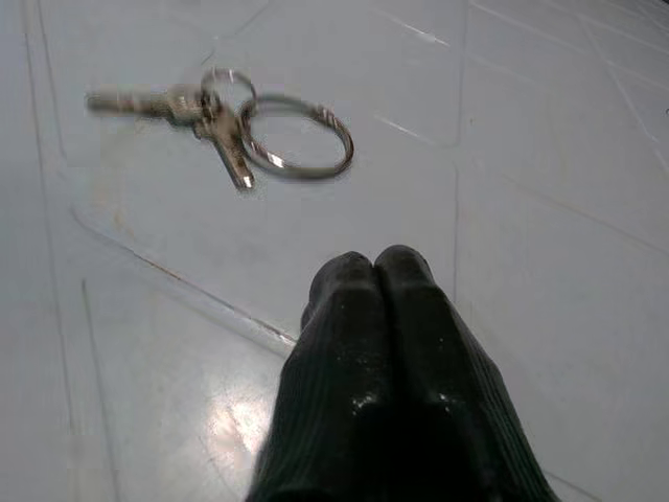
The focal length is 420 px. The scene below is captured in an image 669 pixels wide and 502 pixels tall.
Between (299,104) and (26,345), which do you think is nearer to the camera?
(26,345)

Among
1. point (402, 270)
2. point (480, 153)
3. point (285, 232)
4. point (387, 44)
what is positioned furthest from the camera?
point (387, 44)

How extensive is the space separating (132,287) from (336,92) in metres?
0.117

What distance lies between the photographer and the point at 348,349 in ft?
0.221

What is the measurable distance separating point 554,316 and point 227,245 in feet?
0.321

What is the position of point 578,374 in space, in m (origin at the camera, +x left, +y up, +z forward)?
(-0.067, -0.036, 0.114)

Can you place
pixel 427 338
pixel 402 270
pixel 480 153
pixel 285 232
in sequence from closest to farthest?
1. pixel 427 338
2. pixel 402 270
3. pixel 285 232
4. pixel 480 153

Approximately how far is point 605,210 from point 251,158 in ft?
0.477

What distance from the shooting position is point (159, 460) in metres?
0.076

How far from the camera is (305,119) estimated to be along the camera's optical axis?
6.11 inches

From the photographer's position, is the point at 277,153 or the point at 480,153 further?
the point at 480,153

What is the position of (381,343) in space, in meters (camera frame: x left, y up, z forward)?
(-0.008, -0.017, 0.069)

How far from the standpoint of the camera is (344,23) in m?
0.224

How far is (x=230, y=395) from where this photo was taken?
0.087 m

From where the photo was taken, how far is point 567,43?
31.5 cm

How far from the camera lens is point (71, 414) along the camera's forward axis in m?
0.076

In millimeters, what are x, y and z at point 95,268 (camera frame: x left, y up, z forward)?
(55, -6, 96)

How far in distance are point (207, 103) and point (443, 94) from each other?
0.114m

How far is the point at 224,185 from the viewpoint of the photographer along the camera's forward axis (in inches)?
4.84

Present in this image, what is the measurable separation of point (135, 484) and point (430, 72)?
8.18 inches

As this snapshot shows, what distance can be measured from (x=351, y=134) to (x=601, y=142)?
0.145 m

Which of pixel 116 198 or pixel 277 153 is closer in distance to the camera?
pixel 116 198

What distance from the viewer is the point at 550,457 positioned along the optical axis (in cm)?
9.6
